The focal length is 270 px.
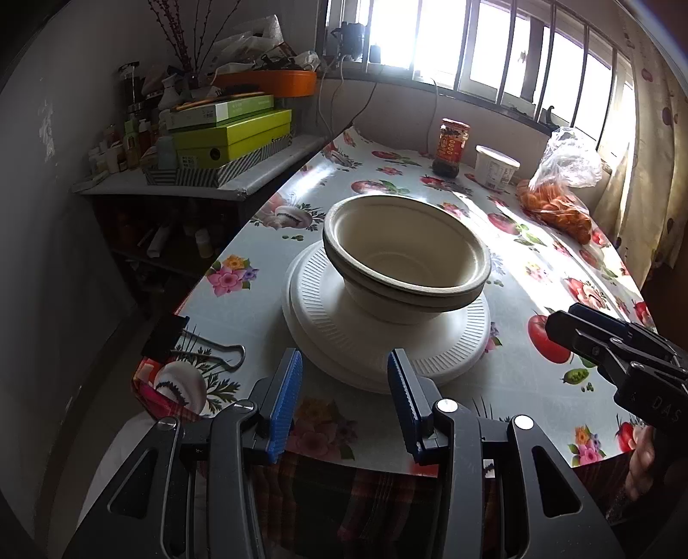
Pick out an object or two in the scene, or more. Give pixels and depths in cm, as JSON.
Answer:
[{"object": "plates", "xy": [456, 344], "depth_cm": 19.0}, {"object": "bowls", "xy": [404, 262], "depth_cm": 23.8}]

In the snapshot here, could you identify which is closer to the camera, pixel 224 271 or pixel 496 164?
pixel 224 271

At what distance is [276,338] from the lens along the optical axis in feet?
0.672

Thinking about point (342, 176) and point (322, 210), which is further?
point (342, 176)

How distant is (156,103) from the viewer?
0.537 metres

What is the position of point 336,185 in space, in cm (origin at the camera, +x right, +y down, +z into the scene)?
(-1.1, -17.3, 42.1)

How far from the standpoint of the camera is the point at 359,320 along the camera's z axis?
20.5 cm

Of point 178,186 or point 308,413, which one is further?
point 178,186

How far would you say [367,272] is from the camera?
0.151 m

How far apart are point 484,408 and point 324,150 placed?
50.4cm

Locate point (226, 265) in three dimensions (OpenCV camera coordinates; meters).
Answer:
(-0.121, -0.025, 0.258)

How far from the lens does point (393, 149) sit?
2.160 ft

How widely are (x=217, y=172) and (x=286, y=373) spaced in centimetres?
41.8

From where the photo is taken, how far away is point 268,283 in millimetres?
248

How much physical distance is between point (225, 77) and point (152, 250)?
1.791 ft

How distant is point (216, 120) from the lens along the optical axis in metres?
0.372

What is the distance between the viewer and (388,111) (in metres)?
0.647

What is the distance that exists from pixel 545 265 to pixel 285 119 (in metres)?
0.638
